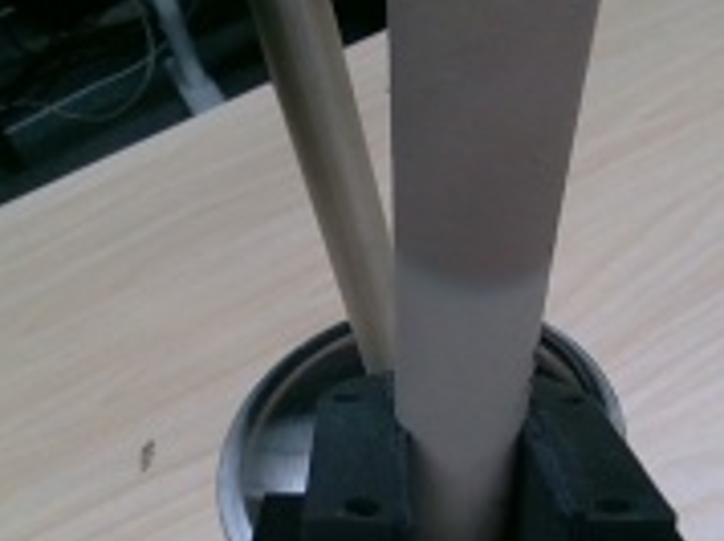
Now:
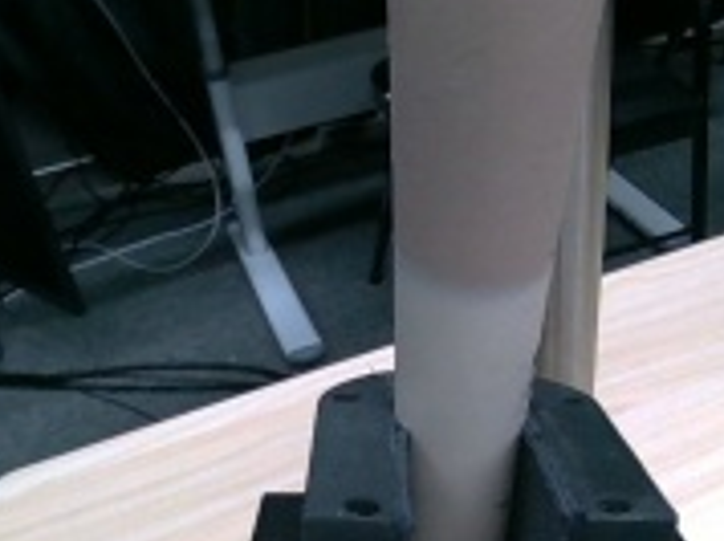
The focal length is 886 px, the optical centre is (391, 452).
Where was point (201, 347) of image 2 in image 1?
hidden
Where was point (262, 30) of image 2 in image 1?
out of view
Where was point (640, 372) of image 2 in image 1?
hidden
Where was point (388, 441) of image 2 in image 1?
on the gripper
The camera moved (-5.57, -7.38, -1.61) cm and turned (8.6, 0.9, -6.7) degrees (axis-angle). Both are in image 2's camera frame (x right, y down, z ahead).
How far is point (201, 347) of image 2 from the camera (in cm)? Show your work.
In image 1: hidden, so can't triangulate
Depth ≈ 157.4 cm
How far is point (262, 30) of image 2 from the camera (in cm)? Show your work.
In image 1: out of view, so can't triangulate
Depth ≈ 169.2 cm
